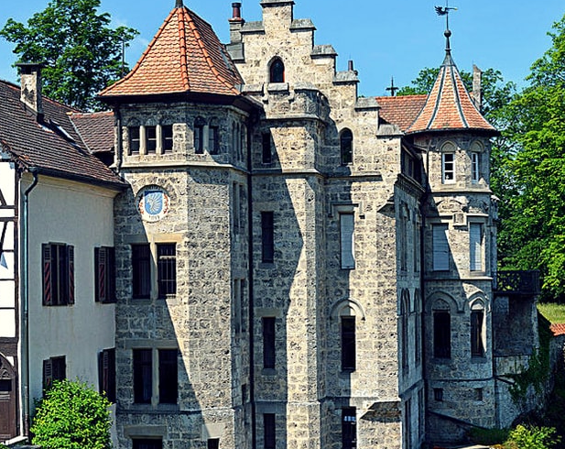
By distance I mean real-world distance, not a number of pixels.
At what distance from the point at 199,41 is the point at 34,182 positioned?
340 inches

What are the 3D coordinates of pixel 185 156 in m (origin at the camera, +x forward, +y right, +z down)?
(30.04, -2.72, -1.91)

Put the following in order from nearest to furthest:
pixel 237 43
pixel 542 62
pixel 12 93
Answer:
1. pixel 12 93
2. pixel 237 43
3. pixel 542 62

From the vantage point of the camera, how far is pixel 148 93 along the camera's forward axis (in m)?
30.0

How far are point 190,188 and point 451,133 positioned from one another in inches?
559

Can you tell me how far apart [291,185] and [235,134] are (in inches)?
98.9

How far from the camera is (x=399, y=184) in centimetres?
3508

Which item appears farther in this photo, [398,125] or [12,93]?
[398,125]

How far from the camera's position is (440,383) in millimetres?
41210

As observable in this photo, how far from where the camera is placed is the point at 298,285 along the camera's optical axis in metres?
32.7

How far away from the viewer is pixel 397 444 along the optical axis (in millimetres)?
34031

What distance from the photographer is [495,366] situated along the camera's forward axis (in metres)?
42.3

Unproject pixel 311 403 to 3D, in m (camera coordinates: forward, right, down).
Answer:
(32.69, 0.88, 5.39)

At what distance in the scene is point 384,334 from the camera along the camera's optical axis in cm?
3411

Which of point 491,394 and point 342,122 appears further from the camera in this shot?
point 491,394

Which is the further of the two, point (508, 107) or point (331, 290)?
point (508, 107)

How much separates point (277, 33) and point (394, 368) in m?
11.2

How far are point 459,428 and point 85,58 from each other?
24071 mm

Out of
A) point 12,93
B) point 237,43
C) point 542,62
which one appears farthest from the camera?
point 542,62

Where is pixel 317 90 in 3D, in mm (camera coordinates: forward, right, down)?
(33603, 1085, -4190)

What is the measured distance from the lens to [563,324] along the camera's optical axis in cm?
4917

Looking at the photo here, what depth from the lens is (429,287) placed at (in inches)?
1637

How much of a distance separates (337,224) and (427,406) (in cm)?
1038
